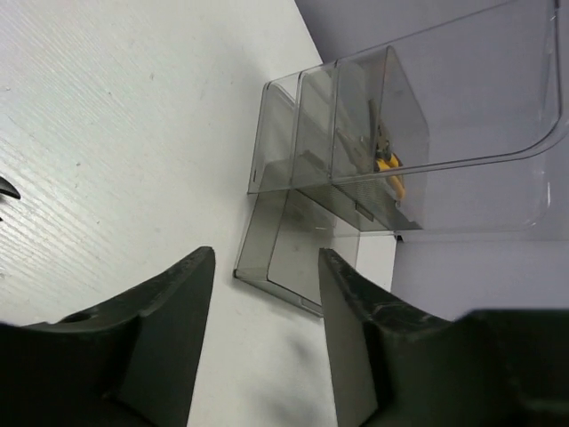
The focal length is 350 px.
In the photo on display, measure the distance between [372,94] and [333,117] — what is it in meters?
0.049

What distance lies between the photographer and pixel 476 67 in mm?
527

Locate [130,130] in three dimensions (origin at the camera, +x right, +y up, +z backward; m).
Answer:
(-0.130, 0.077, -0.307)

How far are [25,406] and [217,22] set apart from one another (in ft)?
1.472

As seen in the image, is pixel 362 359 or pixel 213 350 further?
pixel 213 350

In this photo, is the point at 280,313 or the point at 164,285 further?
the point at 280,313

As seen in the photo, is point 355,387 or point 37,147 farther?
point 37,147

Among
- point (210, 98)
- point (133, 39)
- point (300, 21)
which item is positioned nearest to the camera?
point (133, 39)

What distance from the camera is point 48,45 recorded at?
0.838 feet

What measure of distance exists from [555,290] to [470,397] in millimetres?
982

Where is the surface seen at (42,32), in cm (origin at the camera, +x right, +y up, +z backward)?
(-17.2, 13.5, -25.3)

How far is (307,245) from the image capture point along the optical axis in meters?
0.554

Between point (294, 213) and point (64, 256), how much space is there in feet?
1.088

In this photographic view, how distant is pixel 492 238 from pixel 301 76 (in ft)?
2.475

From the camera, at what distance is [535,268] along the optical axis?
83.4 cm

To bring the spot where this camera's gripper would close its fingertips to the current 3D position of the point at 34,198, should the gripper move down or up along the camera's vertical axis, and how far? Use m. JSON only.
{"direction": "up", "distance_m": 0.029}

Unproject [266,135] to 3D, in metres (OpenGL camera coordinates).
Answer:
(-0.015, 0.106, -0.455)

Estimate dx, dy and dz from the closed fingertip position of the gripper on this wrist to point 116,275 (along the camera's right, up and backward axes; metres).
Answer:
(-0.129, -0.032, -0.138)

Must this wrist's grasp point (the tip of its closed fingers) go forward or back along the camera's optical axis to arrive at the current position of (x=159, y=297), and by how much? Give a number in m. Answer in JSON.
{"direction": "back", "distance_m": 0.059}

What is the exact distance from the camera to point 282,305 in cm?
48.7

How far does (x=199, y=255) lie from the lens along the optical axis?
13.0cm

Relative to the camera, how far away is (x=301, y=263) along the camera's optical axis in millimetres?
536

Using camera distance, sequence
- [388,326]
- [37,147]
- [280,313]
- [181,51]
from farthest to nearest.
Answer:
[280,313] → [181,51] → [37,147] → [388,326]

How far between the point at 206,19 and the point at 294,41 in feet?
0.692

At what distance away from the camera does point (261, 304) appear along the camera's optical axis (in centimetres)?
44.7

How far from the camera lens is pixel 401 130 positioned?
20.45 inches

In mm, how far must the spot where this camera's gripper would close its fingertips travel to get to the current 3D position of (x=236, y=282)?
273
